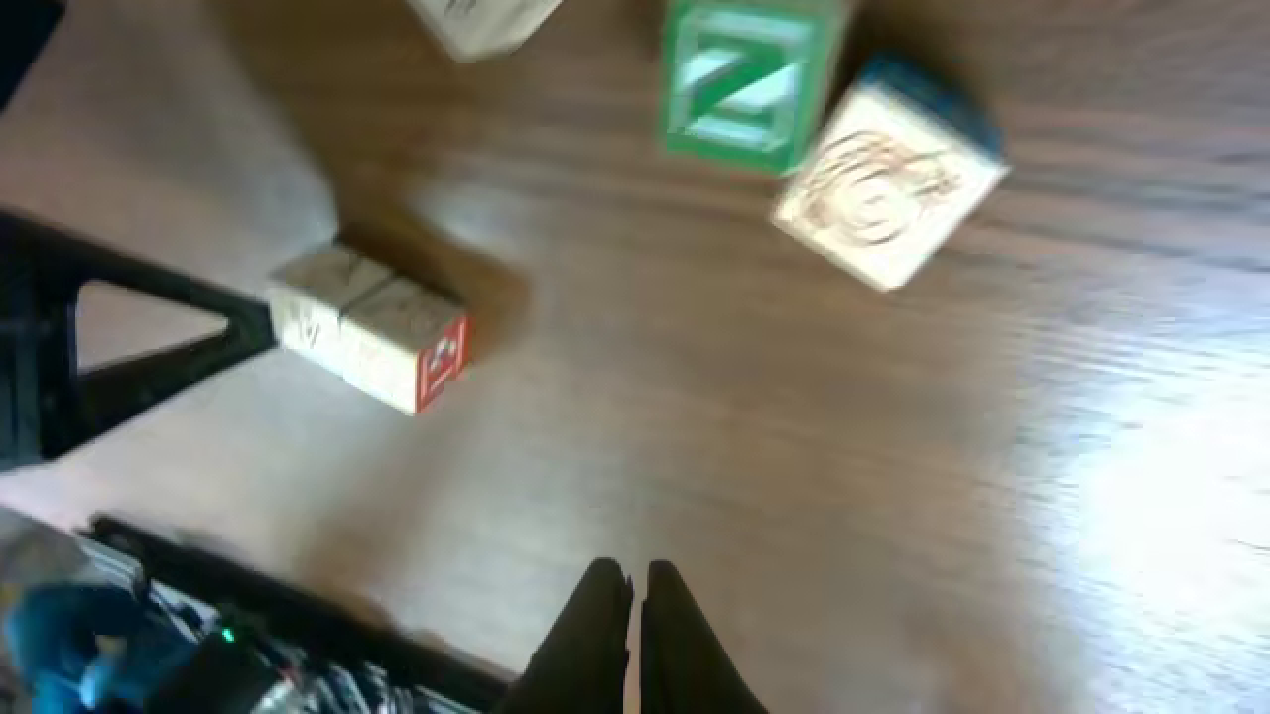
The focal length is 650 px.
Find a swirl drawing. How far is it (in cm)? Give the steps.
Location: (886, 179)
Edge pixels: (819, 230), (913, 151)
Apparent size = √((913 − 819)² + (230 − 151)²) = 123 px
Physical size ≈ 2.4 cm
Depth = focal length × physical size / apparent size = 650 × 2.4 / 123 = 12.7 cm
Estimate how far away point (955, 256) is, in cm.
15.3
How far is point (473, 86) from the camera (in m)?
0.181
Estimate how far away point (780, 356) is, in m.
0.187
